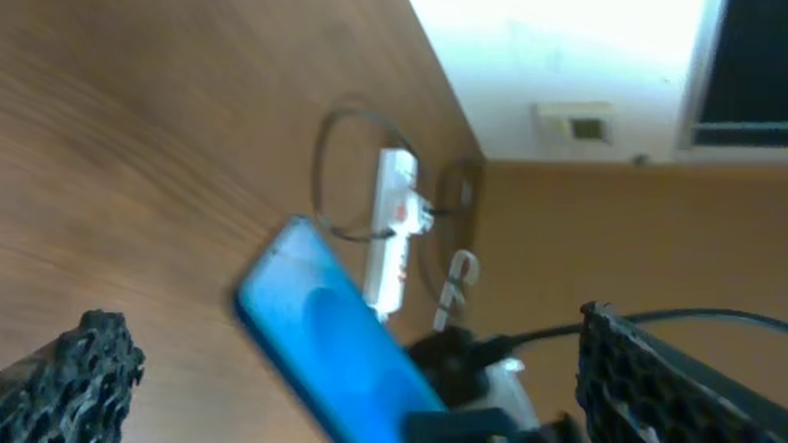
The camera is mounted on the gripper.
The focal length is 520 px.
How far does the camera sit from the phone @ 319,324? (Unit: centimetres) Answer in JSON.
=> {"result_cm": 20.4}
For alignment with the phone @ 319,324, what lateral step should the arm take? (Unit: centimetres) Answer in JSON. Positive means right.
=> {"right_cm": -1.5}
